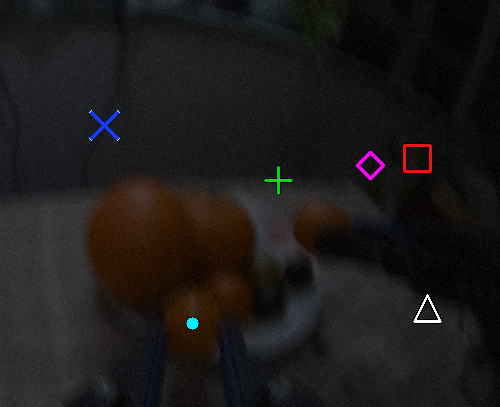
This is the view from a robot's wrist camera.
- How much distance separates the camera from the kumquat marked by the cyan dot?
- approximately 4.5 inches
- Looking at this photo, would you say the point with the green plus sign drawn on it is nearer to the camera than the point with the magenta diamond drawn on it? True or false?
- true
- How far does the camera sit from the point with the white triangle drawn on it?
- approximately 13.1 inches
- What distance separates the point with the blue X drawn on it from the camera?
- approximately 17.6 inches
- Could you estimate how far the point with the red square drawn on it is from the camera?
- approximately 32.2 inches
